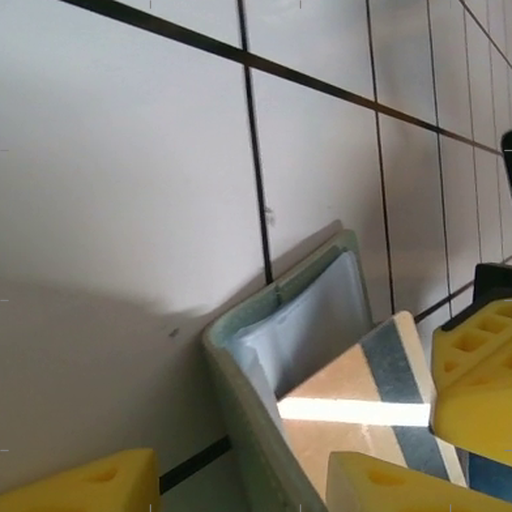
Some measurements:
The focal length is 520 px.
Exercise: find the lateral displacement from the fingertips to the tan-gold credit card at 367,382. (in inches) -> Right by 1.4 in.
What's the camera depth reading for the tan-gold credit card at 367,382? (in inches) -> 5.5 in.
